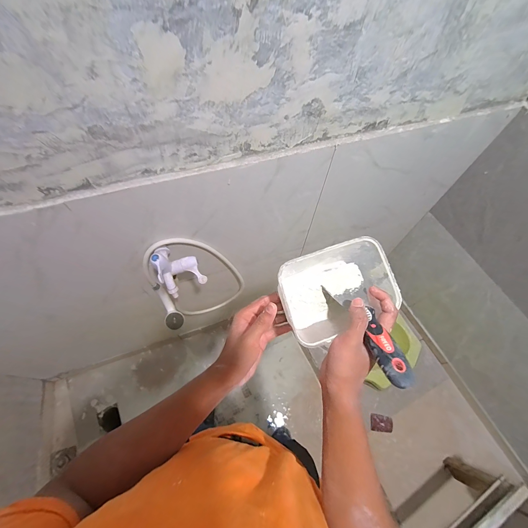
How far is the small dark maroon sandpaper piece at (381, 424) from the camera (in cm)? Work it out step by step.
Edge pixels: (370, 423), (393, 423)
True size ~ 10.8 cm
Apparent size = 393 - 370 = 23 px
Focal length ~ 260 px
Depth = focal length * true size / apparent size = 260 * 10.8 / 23 = 122.1 cm
